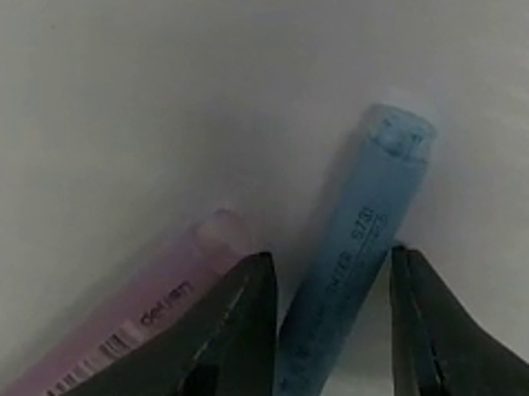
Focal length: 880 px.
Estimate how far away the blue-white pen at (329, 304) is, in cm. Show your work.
Physical size ≈ 1.0 cm
Endpoints: (298, 291), (355, 316)
Size in pixels = sqrt((355 - 298)^2 + (316 - 291)^2) = 62 px
Distance from the camera = focal length * physical size / size in pixels = 880 * 1.0 / 62 = 14.2 cm
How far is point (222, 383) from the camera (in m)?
0.096
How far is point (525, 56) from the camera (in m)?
0.137
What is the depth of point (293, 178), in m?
0.146
